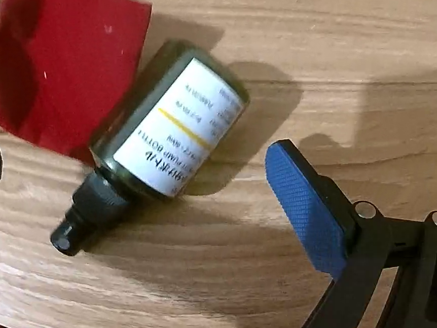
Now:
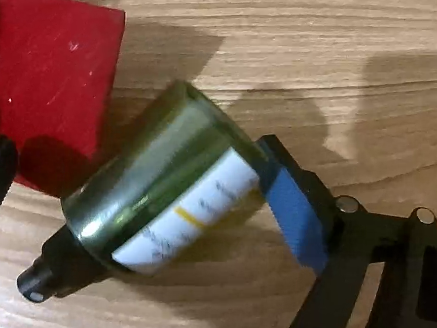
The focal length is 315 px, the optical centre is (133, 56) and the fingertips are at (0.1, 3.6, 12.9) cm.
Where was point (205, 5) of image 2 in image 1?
[220, 6]
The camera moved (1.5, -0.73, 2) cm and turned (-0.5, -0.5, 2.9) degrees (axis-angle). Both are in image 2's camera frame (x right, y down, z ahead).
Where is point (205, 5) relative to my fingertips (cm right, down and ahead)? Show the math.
In image 1: (220, 6)
Lens distortion: too large to triangulate
Estimated depth ≈ 17.1 cm
Right of the camera = (x - centre x) · depth / focal length = (205 - 133) · 17.1 / 315 = 3.9 cm
Down from the camera = (y - centre y) · depth / focal length = (5 - 56) · 17.1 / 315 = -2.8 cm
From the fingertips = (right, down, depth) - fingertips = (3.9, -2.8, 17.1) - (0.1, 3.6, 12.9) = (3.8, -6.4, 4.2) cm
Between the fingers? no
